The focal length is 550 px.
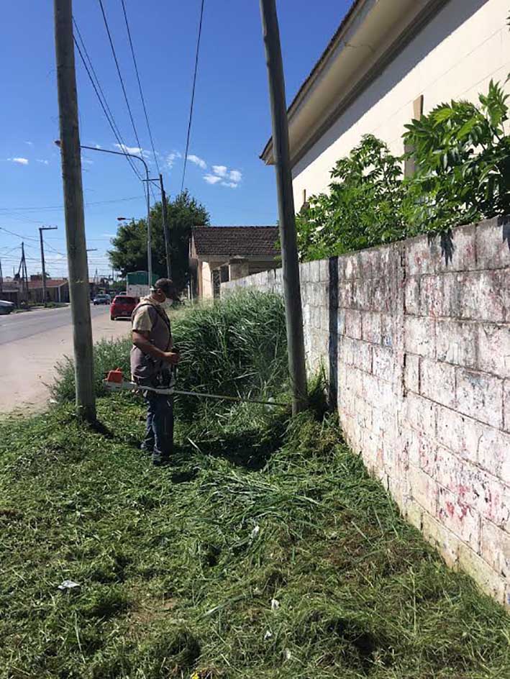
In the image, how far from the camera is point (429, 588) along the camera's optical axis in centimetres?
262

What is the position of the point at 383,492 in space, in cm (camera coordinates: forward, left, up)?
(363, -84, -100)

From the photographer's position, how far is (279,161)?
17.0 feet

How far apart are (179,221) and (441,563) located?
40578 mm

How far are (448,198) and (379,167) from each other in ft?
12.0

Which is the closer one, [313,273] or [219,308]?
[313,273]

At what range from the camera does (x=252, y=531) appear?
3.43m

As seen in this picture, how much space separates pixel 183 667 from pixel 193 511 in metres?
1.57

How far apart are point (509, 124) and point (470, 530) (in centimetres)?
370

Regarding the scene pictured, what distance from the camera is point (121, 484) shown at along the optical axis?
14.9 feet

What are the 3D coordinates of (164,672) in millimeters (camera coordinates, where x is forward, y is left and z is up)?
(2342, 384, -1413)

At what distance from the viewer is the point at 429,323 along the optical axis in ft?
9.84

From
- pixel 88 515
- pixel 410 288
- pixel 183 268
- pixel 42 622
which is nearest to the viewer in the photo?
pixel 42 622

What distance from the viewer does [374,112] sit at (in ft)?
27.3

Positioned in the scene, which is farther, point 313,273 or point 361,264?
point 313,273

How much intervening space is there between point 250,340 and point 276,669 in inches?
175

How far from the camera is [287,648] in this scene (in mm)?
2355

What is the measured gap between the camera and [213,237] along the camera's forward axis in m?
30.7

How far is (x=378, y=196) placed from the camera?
5.60 m

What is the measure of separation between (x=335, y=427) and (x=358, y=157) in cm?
320

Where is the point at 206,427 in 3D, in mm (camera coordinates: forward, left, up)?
(5816, 507, -928)

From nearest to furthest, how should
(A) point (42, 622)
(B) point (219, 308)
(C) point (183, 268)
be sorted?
(A) point (42, 622) < (B) point (219, 308) < (C) point (183, 268)

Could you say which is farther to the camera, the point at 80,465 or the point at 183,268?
the point at 183,268
